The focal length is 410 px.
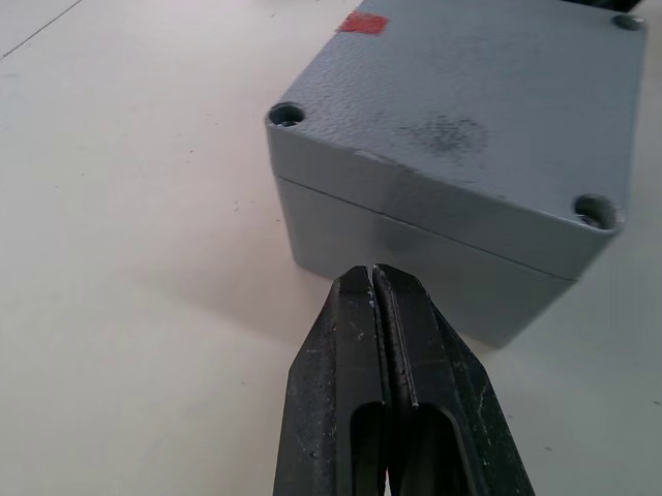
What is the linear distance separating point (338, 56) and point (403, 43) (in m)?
0.017

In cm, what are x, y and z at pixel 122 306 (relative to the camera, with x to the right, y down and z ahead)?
(-6.6, 2.0, 12.9)

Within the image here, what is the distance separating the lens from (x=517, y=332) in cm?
10.2

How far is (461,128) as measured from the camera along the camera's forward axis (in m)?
0.083

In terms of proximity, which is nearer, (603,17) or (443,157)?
(443,157)

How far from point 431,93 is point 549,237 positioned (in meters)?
0.039

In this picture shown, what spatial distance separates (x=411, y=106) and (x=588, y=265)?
4.7 cm

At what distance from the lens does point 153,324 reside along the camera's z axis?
125 millimetres

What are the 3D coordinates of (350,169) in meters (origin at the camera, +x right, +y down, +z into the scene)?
(0.004, -0.015, 0.084)

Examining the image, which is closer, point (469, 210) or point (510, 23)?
point (469, 210)

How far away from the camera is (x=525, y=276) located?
0.085m

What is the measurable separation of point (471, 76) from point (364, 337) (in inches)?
2.55

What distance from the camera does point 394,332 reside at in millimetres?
69

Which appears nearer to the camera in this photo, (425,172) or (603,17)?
(425,172)

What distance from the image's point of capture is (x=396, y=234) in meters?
0.092

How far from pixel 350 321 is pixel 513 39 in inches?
3.20

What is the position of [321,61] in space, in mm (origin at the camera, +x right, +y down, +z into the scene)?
(-2, -43, 96)

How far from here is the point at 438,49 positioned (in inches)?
3.90

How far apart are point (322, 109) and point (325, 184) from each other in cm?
1.6

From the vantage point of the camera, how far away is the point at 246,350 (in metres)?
0.119

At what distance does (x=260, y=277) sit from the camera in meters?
0.131
